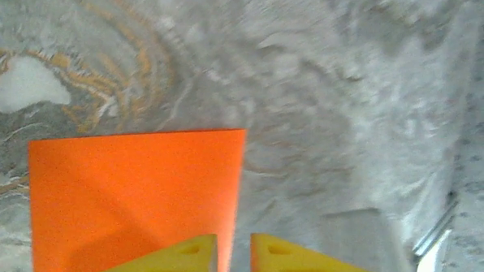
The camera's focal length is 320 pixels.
- the orange sheet at 116,198 distance from fingertips (cm): 6.2
